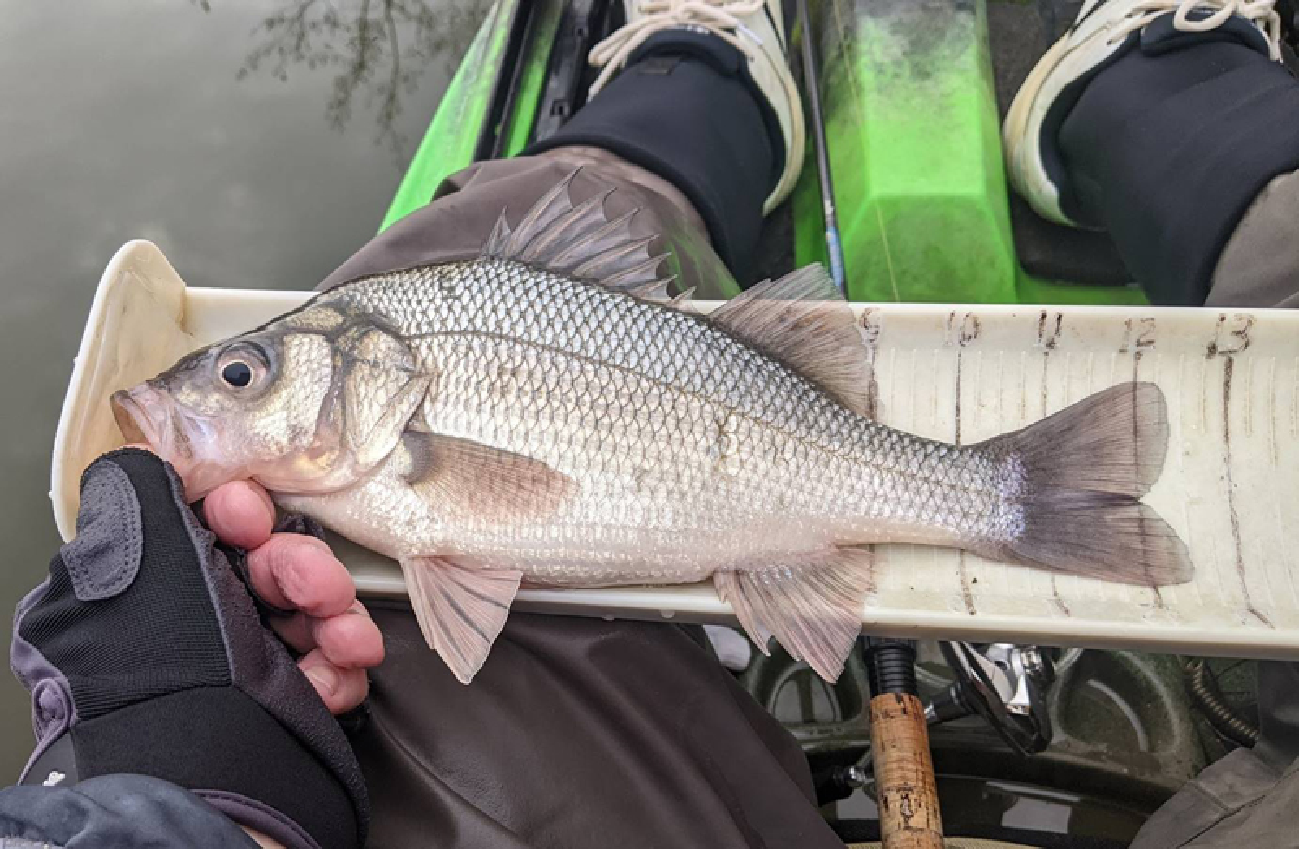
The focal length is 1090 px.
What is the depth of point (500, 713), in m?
0.347
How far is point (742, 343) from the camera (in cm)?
37.6
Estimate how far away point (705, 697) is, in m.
0.378
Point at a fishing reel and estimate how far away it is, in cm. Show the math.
Pixel: (999, 692)
Edge pixels: (942, 651), (1049, 715)
Size in the image = √((1049 - 942)² + (715 - 651)²) = 125 px
True size ≈ 4.8 cm
Depth = focal length · true size / size in the image = 1090 · 4.8 / 125 = 41.9 cm
